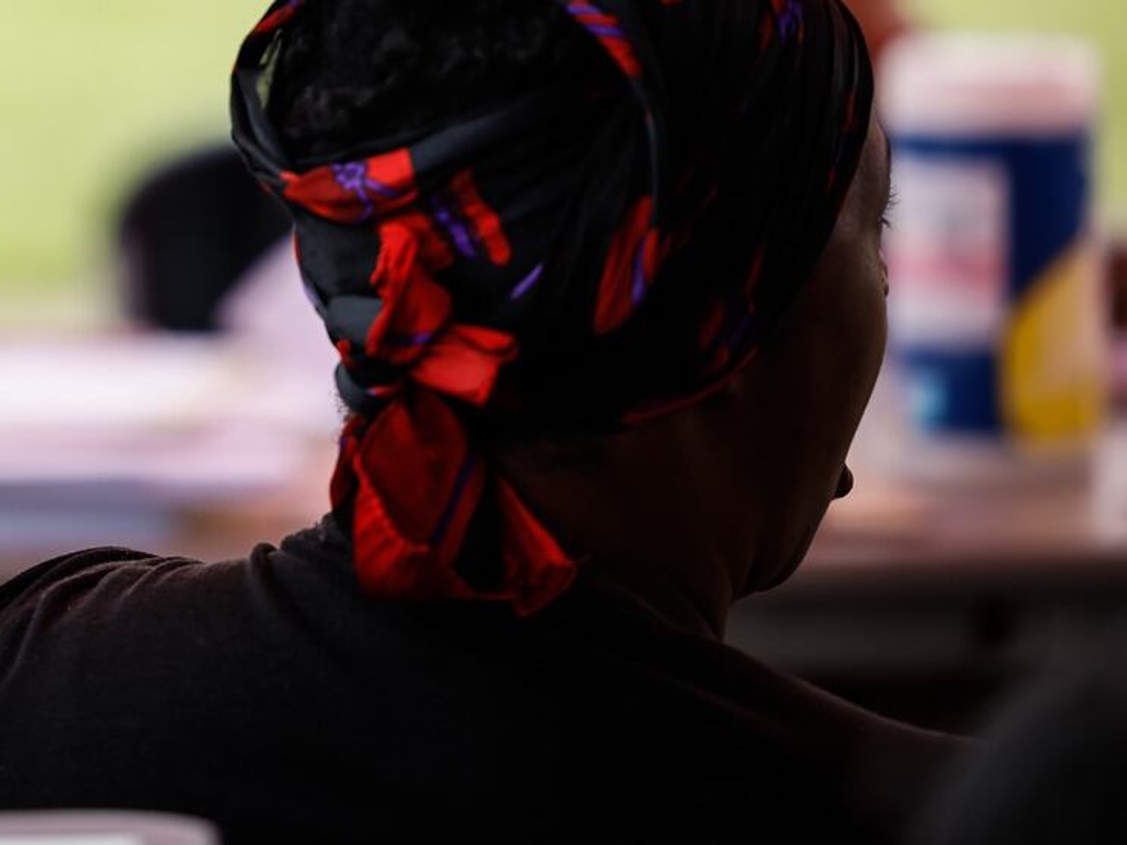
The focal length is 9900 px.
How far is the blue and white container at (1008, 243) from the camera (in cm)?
345.3
